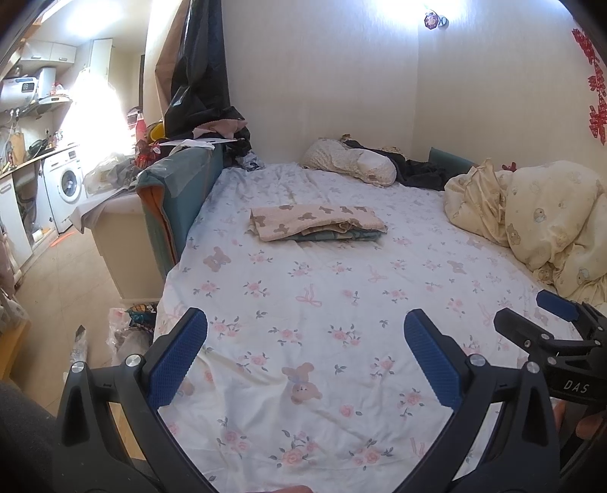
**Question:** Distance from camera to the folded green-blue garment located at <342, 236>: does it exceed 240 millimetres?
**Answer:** yes

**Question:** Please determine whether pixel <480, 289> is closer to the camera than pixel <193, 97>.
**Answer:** yes

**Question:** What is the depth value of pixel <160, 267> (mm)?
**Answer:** 471 millimetres

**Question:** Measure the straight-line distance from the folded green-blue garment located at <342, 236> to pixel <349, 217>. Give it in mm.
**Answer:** 56 millimetres

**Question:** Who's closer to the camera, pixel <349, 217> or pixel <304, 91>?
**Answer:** pixel <349, 217>

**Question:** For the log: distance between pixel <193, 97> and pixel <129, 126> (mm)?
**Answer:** 2494 millimetres

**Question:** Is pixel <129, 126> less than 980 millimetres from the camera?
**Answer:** no

